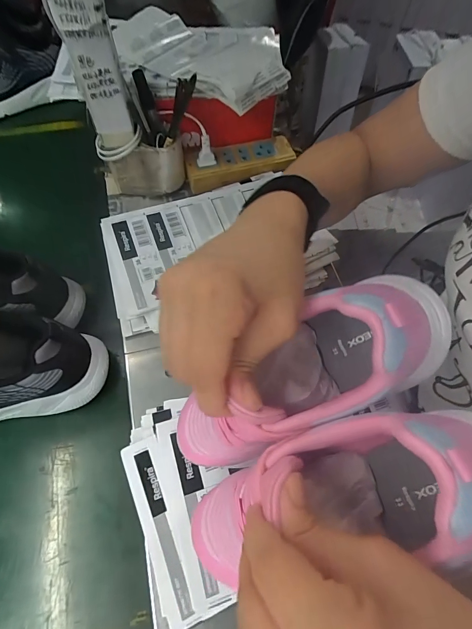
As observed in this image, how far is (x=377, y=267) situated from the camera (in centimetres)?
104.5

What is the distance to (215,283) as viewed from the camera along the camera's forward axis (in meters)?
0.15

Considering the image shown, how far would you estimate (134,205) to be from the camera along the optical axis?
19.11 inches

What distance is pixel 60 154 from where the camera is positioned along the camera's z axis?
63.2cm

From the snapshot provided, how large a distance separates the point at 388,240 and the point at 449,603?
1.03 metres

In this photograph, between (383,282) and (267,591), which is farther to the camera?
(383,282)

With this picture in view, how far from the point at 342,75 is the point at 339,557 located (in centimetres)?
112.6

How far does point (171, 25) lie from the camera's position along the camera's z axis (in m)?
0.46

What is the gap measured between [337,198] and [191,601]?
36.3 centimetres

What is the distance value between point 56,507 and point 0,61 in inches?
26.87

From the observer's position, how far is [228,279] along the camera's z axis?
6.19 inches

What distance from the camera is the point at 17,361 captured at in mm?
341

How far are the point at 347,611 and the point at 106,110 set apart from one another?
45.8cm

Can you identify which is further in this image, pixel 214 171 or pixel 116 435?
pixel 214 171

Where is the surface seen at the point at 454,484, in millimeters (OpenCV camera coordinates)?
(84, 65, 130)

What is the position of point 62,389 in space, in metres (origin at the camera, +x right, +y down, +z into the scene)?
(-0.171, 0.073, 0.334)

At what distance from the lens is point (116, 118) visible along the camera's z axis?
389mm

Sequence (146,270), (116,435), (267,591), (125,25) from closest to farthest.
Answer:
(267,591), (116,435), (146,270), (125,25)

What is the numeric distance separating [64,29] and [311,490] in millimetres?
423

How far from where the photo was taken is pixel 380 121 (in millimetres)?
299

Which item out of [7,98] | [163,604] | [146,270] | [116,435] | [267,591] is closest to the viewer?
[267,591]

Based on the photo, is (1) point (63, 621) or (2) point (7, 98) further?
(2) point (7, 98)

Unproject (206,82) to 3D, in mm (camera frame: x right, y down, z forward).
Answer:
(-34, -268, 391)
